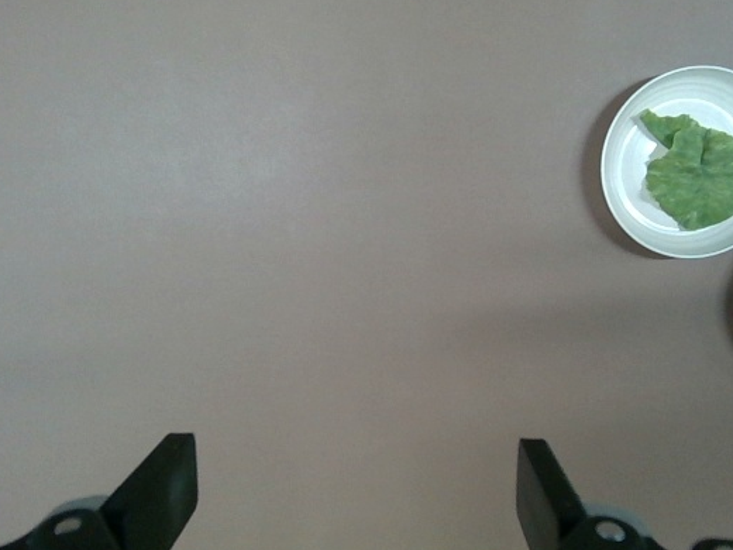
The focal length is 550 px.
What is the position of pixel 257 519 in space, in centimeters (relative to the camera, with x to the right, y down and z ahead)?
(-12.8, 28.9, 65.8)

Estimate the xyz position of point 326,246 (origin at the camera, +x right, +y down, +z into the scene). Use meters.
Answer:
(-0.043, -0.032, 0.604)

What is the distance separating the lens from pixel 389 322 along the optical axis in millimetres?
613

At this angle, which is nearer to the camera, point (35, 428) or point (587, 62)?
point (587, 62)

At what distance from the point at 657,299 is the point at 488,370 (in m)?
0.20

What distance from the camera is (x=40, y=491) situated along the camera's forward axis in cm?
66.7

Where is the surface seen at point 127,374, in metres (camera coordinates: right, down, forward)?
(-0.272, 0.113, 0.639)

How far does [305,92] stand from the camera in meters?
0.58

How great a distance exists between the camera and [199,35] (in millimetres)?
577

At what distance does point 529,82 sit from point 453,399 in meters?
0.36

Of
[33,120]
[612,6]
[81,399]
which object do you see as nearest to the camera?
[612,6]

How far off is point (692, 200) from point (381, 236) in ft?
1.10

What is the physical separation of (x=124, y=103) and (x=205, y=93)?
8.8cm

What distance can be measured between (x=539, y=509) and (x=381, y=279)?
484 mm

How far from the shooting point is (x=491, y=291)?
1.975ft

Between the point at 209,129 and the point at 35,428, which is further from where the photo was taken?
the point at 35,428

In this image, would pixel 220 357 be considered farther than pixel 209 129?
Yes

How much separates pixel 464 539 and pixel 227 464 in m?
0.29

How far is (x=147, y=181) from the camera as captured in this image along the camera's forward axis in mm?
604

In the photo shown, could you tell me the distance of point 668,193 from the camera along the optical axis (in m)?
0.56

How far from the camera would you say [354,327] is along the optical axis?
0.62 meters

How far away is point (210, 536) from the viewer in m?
0.66

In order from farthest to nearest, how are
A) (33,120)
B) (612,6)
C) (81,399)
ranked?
(81,399) > (33,120) > (612,6)
